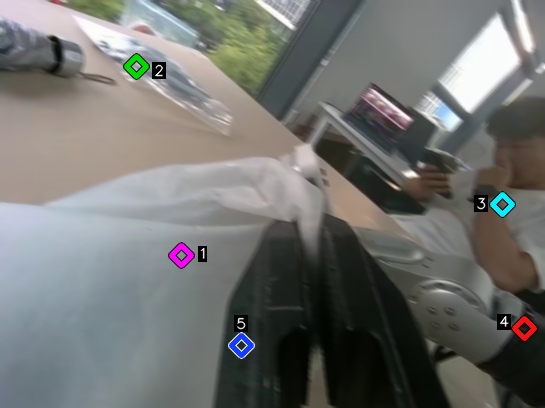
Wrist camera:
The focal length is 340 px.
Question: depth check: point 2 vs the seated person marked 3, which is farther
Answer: The seated person marked 3.

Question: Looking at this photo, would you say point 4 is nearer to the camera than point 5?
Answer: Nope.

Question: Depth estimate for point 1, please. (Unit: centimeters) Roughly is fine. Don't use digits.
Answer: Eleven centimetres.

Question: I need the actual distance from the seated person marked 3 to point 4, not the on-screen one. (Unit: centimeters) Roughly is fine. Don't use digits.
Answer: Eighty-two centimetres.

